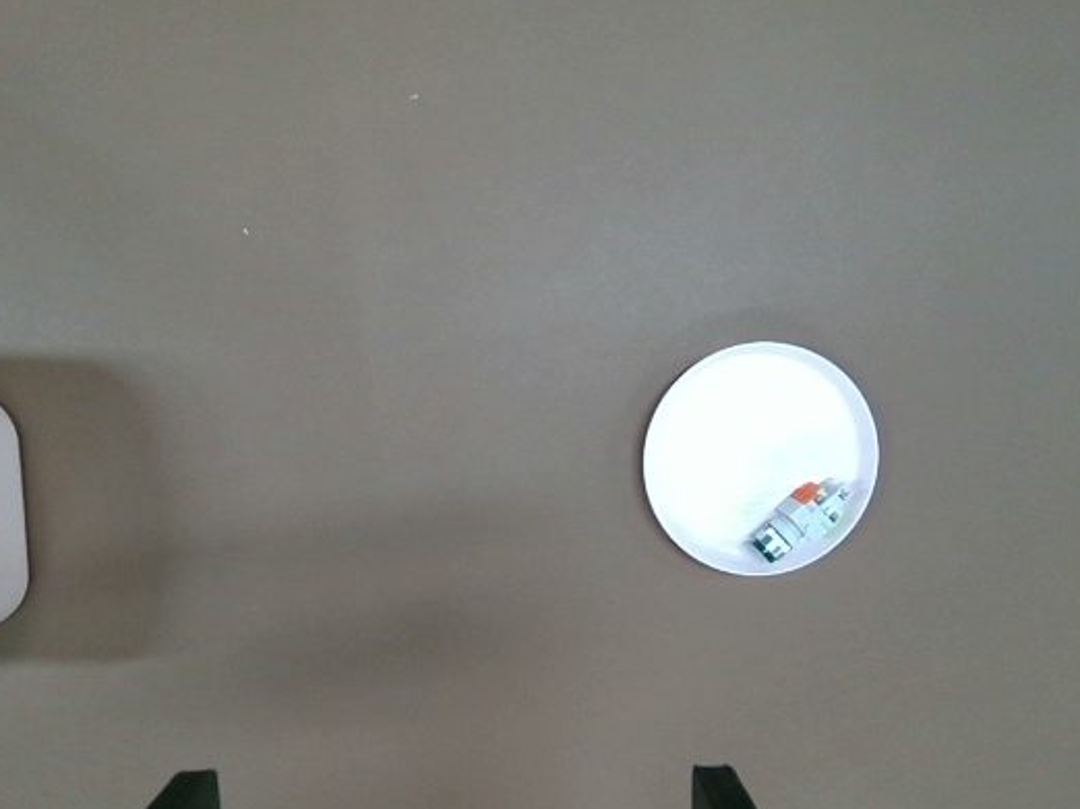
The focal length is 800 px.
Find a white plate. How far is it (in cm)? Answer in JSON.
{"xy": [760, 421], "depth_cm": 63.6}
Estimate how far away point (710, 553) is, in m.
0.645
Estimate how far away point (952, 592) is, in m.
0.656
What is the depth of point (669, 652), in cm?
66.7
